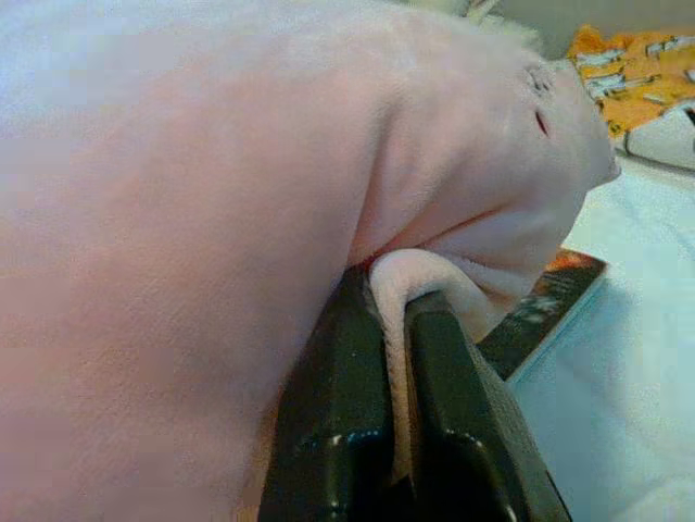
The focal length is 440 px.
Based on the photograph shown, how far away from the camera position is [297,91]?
8.4 cm

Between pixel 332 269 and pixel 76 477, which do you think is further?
pixel 332 269

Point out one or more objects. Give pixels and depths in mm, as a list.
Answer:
- book (550, 298): 328 mm

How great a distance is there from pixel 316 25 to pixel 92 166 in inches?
2.61

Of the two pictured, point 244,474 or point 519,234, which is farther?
point 519,234

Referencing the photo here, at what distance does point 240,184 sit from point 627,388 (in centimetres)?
29.4

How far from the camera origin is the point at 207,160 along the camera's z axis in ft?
0.240

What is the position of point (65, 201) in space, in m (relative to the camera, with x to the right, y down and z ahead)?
(-0.044, -0.009, 0.068)

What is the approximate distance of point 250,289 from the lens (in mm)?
71

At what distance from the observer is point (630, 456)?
0.247 metres

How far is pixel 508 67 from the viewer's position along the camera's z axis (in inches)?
5.22

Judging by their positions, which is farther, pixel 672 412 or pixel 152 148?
pixel 672 412

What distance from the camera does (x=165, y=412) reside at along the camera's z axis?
65 millimetres

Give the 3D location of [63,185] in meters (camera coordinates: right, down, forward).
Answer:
(-0.045, -0.011, 0.070)

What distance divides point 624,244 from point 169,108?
42.2 centimetres

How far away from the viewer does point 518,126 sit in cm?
11.4

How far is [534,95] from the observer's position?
0.131 metres

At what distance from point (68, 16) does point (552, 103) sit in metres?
0.136
